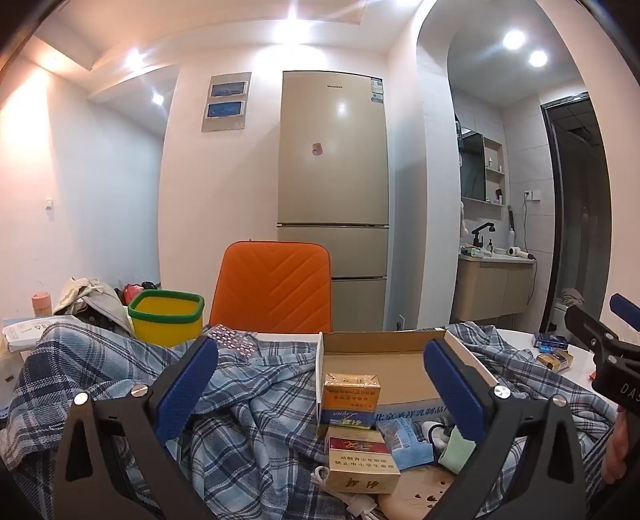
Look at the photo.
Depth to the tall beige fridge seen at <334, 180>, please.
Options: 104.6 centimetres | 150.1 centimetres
104.6 centimetres
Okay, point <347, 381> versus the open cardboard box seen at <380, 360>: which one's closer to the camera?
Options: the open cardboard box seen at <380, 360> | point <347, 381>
point <347, 381>
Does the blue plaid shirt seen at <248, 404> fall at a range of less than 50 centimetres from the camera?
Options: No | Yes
Yes
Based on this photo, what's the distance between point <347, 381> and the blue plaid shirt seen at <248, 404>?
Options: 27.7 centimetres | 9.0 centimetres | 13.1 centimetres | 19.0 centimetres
13.1 centimetres
